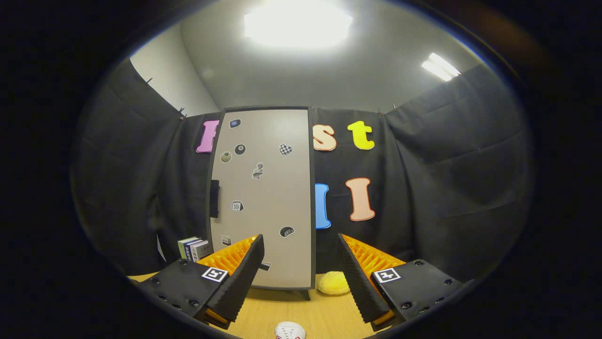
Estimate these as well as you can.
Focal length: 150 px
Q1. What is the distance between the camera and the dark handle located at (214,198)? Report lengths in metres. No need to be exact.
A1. 0.47 metres.

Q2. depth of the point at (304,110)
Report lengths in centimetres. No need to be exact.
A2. 57 centimetres.

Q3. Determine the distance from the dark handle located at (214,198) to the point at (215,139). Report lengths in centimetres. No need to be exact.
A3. 27 centimetres.

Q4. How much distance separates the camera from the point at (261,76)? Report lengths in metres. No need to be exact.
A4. 1.71 metres.

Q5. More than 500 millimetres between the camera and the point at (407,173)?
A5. Yes.

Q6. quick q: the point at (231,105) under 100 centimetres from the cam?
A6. No.

